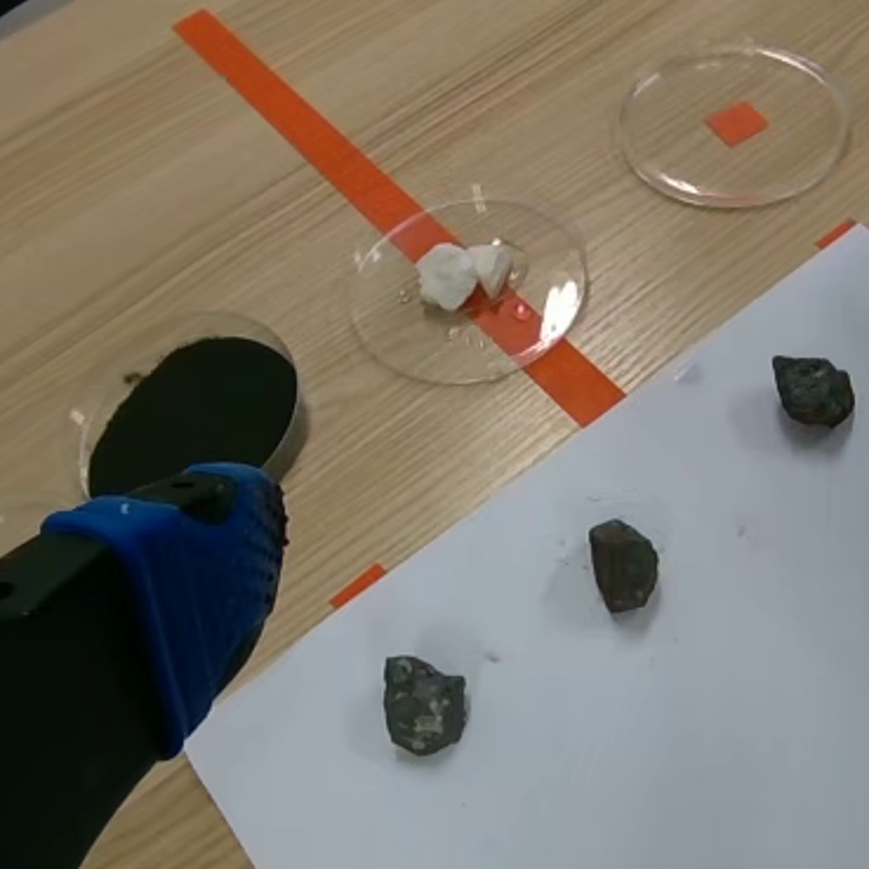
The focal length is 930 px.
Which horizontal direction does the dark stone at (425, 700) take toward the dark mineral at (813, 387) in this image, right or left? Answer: right
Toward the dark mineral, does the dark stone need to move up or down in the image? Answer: up
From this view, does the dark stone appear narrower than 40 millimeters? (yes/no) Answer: Yes.
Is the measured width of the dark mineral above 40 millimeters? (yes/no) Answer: No.
